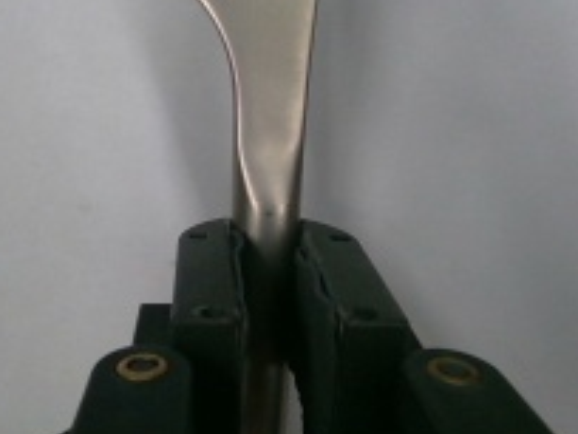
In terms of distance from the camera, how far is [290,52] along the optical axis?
9.2 centimetres

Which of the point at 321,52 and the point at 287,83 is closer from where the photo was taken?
the point at 287,83

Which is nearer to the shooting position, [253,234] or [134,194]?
[253,234]

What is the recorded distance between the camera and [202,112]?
123 millimetres

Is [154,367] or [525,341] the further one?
[525,341]

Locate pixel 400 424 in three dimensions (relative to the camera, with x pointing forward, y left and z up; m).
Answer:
(0.070, -0.012, -0.023)

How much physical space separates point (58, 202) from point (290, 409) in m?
0.061

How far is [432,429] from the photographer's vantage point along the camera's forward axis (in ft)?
0.206

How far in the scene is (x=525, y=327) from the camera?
12.7 cm

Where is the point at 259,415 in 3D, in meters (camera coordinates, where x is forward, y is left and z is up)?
(0.095, 0.005, -0.031)

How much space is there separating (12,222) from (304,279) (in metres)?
0.066

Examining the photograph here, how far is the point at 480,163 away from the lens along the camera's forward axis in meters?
0.128

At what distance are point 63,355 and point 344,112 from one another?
0.245 feet

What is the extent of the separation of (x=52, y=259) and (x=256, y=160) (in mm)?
53

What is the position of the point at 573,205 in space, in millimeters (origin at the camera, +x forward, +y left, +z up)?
(129, -55, 2)

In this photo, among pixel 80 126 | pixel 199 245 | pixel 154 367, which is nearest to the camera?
pixel 154 367

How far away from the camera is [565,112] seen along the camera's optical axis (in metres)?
0.130

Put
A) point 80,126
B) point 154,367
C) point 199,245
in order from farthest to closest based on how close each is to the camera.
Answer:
point 80,126
point 199,245
point 154,367

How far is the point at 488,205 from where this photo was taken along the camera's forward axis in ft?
0.420

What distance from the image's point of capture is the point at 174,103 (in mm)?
123

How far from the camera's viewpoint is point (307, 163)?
0.125 meters
